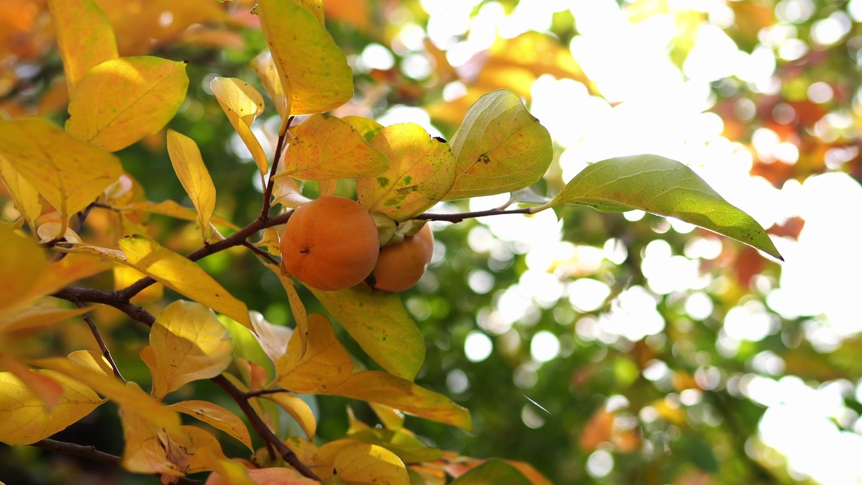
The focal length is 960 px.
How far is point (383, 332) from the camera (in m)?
0.59
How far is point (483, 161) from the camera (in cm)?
56.1
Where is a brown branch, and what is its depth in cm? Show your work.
Pixel: (471, 215)
Edges: (413, 217), (533, 208)
Apparent size = sqrt((533 - 413)**2 + (217 - 208)**2) = 120 px
True size ~ 6.9 cm
Distance from the camera = focal length * true size / apparent size = 960 * 6.9 / 120 = 55.2 cm
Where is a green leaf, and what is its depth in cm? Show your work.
Pixel: (661, 196)
Edges: (578, 174), (780, 254)
Apparent size = sqrt((780 - 578)**2 + (254 - 174)**2) = 217 px
True size ~ 12.3 cm
Distance from the camera = focal length * true size / apparent size = 960 * 12.3 / 217 = 54.4 cm
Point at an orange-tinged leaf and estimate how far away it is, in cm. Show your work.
Pixel: (403, 398)
Edges: (322, 393), (471, 420)
Apparent size = sqrt((471 - 322)**2 + (420 - 393)**2) = 151 px
True size ~ 10.0 cm
Distance from the camera = focal length * true size / apparent size = 960 * 10.0 / 151 = 63.6 cm
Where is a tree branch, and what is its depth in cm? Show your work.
Pixel: (263, 427)
Edges: (217, 376), (312, 479)
Apparent size = sqrt((312 - 217)**2 + (479 - 376)**2) = 140 px
True size ~ 8.8 cm
Distance from the camera = focal length * true size / apparent size = 960 * 8.8 / 140 = 60.3 cm
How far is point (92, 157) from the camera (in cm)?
45.5
